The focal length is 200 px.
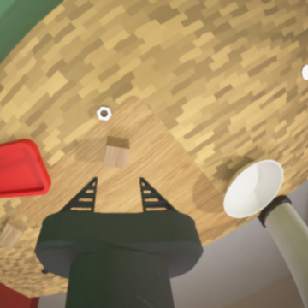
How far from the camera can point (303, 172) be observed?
0.368 meters

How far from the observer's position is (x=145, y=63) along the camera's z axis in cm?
22.1

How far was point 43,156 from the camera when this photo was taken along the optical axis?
25.9 cm

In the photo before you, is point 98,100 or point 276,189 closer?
point 98,100

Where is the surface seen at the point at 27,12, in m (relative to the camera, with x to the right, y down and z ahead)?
(-0.307, -0.368, 0.340)

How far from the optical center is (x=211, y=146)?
29.4cm

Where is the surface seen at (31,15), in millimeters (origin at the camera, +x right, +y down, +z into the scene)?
(-318, -384, 374)

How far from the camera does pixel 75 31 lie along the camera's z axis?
188 millimetres

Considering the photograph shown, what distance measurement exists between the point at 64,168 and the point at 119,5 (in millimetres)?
235

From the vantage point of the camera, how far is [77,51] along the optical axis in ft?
0.656

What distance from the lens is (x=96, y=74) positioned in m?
0.218

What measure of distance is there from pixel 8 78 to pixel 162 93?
0.206 m

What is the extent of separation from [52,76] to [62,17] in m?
0.076

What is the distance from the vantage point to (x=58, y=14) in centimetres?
17.2

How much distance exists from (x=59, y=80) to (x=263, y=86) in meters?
0.286
